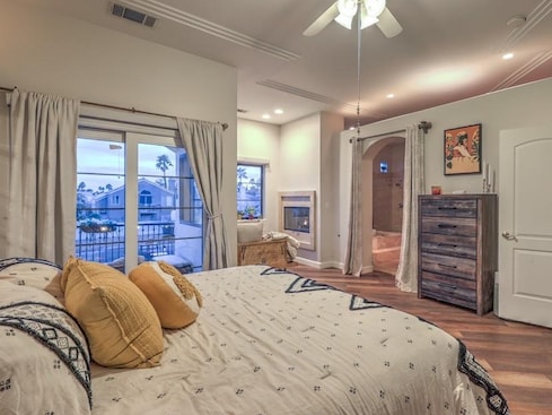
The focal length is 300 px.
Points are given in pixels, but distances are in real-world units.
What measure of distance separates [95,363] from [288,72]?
3623mm

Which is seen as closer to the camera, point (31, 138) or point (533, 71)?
point (31, 138)

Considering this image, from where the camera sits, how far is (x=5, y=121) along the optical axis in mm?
2597

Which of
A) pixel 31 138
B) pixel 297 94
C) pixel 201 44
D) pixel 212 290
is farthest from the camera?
pixel 297 94

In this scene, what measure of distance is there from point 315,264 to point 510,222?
3395mm

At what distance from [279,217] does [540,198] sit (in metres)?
4.58

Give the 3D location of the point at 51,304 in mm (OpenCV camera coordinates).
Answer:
(-778, 339, 1150)

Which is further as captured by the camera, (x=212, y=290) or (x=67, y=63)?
(x=67, y=63)

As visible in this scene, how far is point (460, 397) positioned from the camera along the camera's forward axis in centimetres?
123

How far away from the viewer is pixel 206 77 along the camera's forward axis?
348 centimetres

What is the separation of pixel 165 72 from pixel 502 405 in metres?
3.77

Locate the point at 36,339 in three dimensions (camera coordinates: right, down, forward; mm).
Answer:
(-663, 369, 927)

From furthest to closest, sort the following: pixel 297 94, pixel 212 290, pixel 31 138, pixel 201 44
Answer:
pixel 297 94 → pixel 201 44 → pixel 31 138 → pixel 212 290

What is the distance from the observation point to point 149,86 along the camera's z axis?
317cm

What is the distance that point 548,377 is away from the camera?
2003 mm

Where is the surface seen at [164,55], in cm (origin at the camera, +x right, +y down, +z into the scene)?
(-115, -160, 323)

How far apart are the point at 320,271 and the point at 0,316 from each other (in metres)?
4.87

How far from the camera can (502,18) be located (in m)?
2.46

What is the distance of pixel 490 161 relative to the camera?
132 inches

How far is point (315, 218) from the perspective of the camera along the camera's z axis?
18.5 feet

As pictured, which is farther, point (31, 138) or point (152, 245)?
point (152, 245)

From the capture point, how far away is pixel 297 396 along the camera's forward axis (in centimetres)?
97

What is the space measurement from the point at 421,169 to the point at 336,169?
71.2 inches
